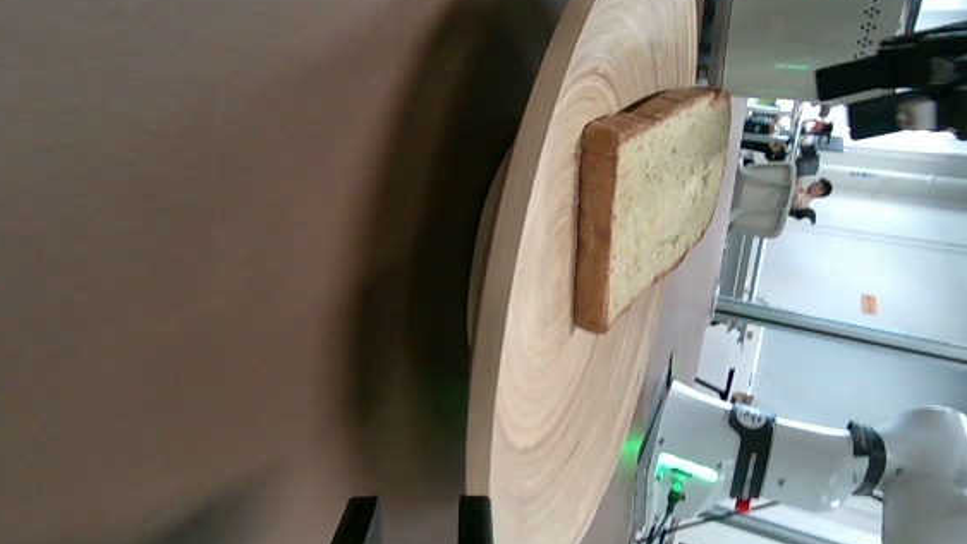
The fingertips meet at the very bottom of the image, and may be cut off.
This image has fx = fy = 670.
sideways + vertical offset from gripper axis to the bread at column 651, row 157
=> To line the gripper up with the bread at column 651, row 157 in its own frame, it should move 3.9 in to the right and 4.3 in up.
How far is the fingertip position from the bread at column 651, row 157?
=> The fingertips are 8.6 in from the bread at column 651, row 157.
